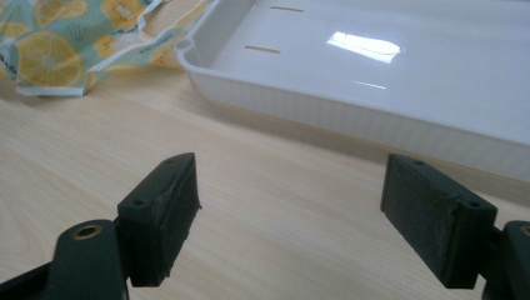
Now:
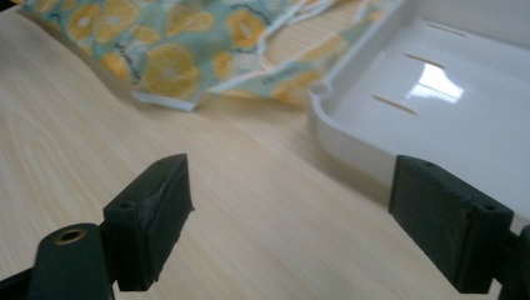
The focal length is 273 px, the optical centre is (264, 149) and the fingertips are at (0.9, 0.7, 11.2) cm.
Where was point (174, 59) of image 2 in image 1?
[48, 47]
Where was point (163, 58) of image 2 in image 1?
[34, 47]
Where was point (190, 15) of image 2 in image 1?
[62, 5]
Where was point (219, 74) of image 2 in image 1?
[104, 56]
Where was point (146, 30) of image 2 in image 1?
[15, 26]
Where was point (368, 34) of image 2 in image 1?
out of view
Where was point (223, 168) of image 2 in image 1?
[118, 136]
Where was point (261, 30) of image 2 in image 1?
[141, 10]
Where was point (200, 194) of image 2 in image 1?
[102, 163]
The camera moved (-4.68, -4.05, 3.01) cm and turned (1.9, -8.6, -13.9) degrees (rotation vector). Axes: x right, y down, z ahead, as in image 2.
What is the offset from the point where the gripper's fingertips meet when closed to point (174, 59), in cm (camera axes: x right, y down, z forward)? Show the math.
Same point in image 1: (48, 47)
Lens distortion: small
Without the rotation = (48, 47) rotated by (-1.9, 8.6, 13.9) degrees = (135, 27)
Parallax in x = 135 - 174 = -39 px
Pixels from centre = 135 - 264 = -129 px
Depth = (focal length * move right - pixels from centre * move ahead) / parallax = (273 * (-4.68) - (-129) * 3.01) / (-39) = (-1277.64 - (-388.29)) / (-39) = -889.35 / (-39) = 22.8 cm
Right of the camera: about -7.7 cm
Down from the camera: about -7.7 cm
Offset = (right, down, depth) - fingertips = (-7.7, -7.7, 22.8) - (0.9, 0.7, 11.2) = (-8.6, -8.4, 11.6) cm
Between the fingers? no
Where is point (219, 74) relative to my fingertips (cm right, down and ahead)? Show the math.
Same point in image 1: (104, 56)
Lens distortion: small
Without the rotation = (104, 56) rotated by (-1.9, 8.6, 13.9) degrees = (179, 43)
Parallax in x = 179 - 219 = -40 px
Pixels from centre = 179 - 264 = -85 px
Depth = (focal length * move right - pixels from centre * move ahead) / parallax = (273 * (-4.68) - (-85) * 3.01) / (-40) = (-1277.64 - (-255.85)) / (-40) = -1021.79 / (-40) = 25.5 cm
Right of the camera = (x - centre x) * depth / focal length = (219 - 264) * 25.5 / 273 = -4.2 cm
Down from the camera = (y - centre y) * depth / focal length = (74 - 149) * 25.5 / 273 = -7.0 cm
Offset = (right, down, depth) - fingertips = (-4.2, -7.0, 25.5) - (0.9, 0.7, 11.2) = (-5.1, -7.7, 14.3) cm
Between the fingers? no
